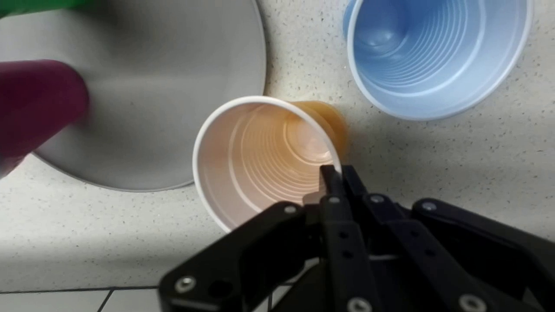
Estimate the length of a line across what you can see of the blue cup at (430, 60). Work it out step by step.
True size ≈ 8.4 cm
Endpoints: (348, 60), (517, 60)
Size in the image = 517 - 348 = 169 px
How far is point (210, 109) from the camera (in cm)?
29.8
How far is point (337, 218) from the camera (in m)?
0.115
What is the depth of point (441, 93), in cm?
19.4
